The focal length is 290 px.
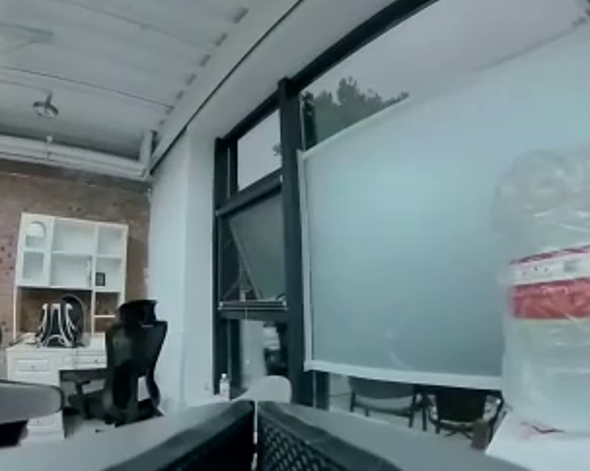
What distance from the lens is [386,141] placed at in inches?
53.32

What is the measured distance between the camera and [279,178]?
180.9 cm

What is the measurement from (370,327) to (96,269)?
2.469 metres

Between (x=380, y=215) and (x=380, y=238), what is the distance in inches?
4.22

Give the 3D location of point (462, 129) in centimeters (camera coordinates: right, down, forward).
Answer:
(67.2, -42.7, 108.7)

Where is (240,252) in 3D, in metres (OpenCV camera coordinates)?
(-0.423, 0.126, 2.246)

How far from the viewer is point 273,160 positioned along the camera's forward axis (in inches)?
82.04

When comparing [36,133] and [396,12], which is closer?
[396,12]

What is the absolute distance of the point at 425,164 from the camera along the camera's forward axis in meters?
1.201

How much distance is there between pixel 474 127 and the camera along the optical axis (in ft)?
3.450

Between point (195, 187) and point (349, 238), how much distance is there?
1459 mm

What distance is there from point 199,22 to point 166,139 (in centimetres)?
127.1

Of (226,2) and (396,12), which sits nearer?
(396,12)

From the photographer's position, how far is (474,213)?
1033 millimetres

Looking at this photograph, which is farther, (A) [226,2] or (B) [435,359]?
(A) [226,2]

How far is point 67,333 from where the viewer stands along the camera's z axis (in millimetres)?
1816

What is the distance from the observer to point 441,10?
3.922 feet

